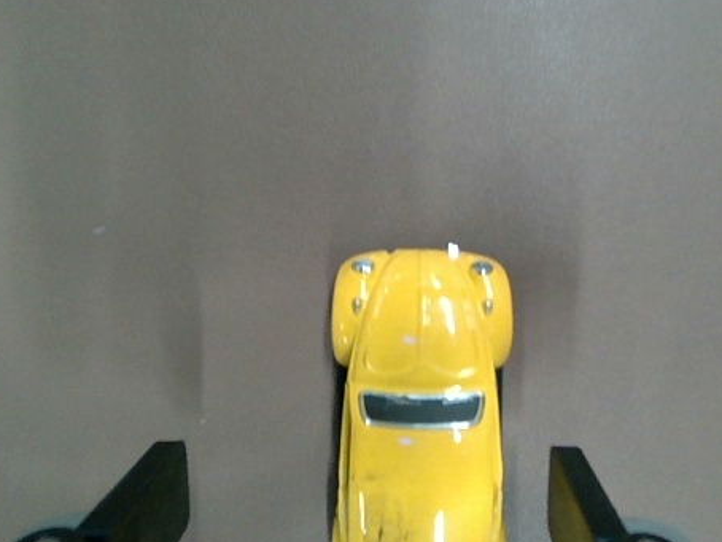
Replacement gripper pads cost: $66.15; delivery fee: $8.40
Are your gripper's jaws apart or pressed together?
Apart, not touching
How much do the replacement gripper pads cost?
The replacement gripper pads cost $66.15.
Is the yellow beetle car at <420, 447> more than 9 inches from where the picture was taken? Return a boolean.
false
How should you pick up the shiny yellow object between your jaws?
Grip it gently across its two long sides and lift it straight up so the paint isn't scratched.
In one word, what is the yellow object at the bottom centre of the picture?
Car
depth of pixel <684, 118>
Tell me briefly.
Somewhere near 6.7 inches.
